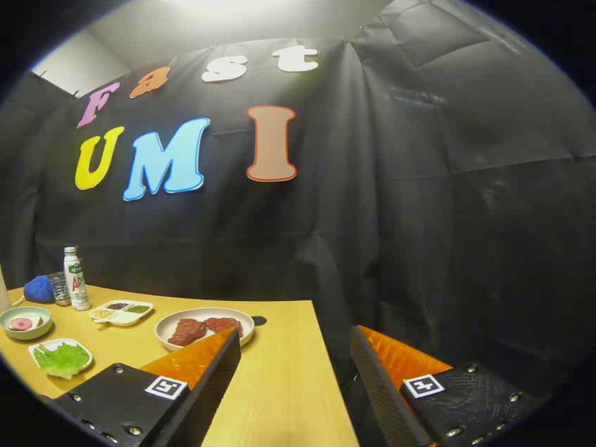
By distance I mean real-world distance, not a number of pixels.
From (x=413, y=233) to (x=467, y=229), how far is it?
151 mm

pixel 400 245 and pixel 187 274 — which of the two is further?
pixel 187 274

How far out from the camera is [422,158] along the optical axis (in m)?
0.569

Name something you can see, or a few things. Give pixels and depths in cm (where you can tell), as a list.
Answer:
- white bottle [76,278]
- pale green bowl [25,322]
- round white plate [204,326]: 39.5 cm
- small white tray [60,357]
- wooden table [279,400]: 19.4 cm
- divided white dish [121,312]: 41.0 cm

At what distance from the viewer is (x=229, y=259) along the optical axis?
26.88 inches

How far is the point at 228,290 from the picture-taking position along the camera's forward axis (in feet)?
2.235

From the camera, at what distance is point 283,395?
0.206 metres

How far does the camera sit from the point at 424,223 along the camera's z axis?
542 millimetres

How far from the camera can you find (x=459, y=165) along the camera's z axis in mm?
501

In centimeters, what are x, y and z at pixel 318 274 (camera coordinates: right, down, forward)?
(6.3, 18.0, 68.9)

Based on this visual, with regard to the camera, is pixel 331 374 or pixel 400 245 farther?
pixel 400 245

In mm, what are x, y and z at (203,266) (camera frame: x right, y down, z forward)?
(-297, 150, 671)

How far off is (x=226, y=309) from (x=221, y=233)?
29.5 centimetres

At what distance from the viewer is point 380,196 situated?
64.2cm

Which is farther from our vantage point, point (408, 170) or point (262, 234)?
point (262, 234)

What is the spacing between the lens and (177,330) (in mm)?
362

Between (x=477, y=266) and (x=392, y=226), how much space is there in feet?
0.880

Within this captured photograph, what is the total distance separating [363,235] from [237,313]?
41.6 cm
